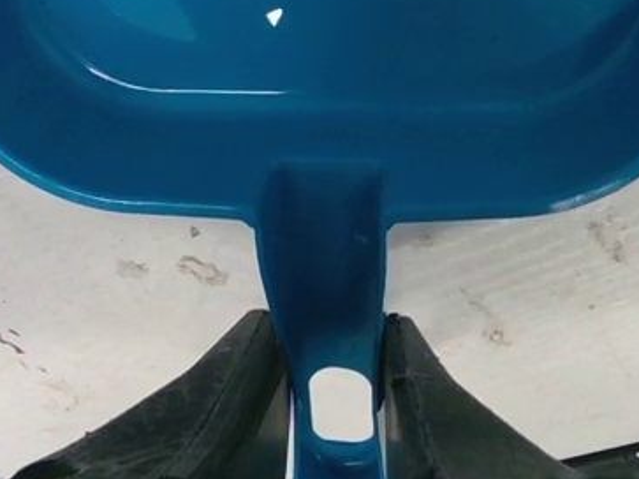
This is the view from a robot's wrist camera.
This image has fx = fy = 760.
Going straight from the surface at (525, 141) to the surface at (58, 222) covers 106 mm.
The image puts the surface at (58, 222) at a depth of 173 mm.
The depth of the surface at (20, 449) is 240 mm.
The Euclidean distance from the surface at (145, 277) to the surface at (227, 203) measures 73 mm.
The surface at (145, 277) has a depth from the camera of 182 mm.
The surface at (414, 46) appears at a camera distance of 126 mm.
